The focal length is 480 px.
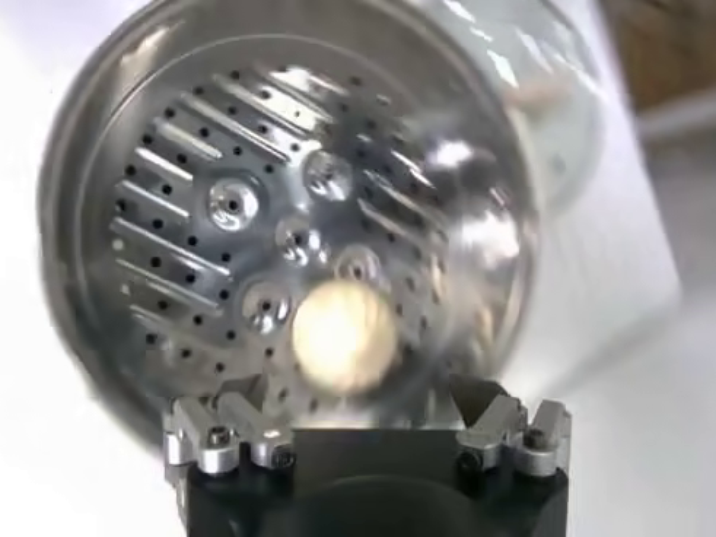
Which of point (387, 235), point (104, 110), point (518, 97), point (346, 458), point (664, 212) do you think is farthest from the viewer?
point (664, 212)

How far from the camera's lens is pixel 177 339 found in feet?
1.09

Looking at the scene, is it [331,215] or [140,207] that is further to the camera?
[331,215]

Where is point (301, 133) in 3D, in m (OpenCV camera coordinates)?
(-0.045, -0.105, 0.371)

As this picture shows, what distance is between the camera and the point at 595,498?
1.326ft

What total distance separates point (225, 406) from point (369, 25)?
0.29m

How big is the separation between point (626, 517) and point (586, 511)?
0.03 m

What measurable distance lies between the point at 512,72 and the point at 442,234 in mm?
348

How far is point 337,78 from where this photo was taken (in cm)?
36.8

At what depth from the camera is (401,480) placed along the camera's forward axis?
0.13 m

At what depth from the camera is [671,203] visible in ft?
2.84

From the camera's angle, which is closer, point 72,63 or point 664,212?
point 72,63

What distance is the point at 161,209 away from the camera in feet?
1.09

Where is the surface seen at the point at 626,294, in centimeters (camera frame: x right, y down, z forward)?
(37.2, 3.5, 67.7)

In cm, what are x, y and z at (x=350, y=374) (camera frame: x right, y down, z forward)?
(-0.6, 7.8, 35.1)

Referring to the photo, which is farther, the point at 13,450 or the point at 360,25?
the point at 13,450

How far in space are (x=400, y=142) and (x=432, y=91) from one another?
45mm

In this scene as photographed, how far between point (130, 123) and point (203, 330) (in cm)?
15.2

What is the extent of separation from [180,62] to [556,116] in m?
0.52

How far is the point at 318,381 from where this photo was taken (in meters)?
0.36

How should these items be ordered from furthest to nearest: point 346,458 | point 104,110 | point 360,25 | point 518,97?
1. point 518,97
2. point 360,25
3. point 104,110
4. point 346,458

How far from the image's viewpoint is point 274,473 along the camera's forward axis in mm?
146

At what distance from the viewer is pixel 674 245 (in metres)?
0.73
